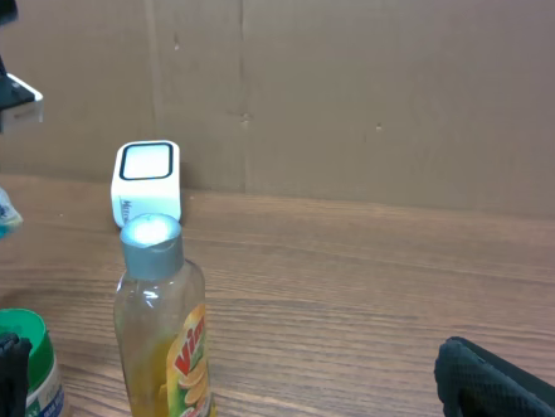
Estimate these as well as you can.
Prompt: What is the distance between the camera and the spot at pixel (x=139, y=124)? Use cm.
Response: About 64.7 cm.

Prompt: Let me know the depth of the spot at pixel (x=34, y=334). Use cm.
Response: About 24.0 cm.

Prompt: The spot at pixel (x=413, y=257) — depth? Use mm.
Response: 492 mm.

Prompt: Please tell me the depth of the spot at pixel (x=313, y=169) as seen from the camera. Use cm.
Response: Depth: 62.3 cm.

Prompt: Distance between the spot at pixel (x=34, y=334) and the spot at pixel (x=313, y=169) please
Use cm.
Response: Around 45.6 cm.

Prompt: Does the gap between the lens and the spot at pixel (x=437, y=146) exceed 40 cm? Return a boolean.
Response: true

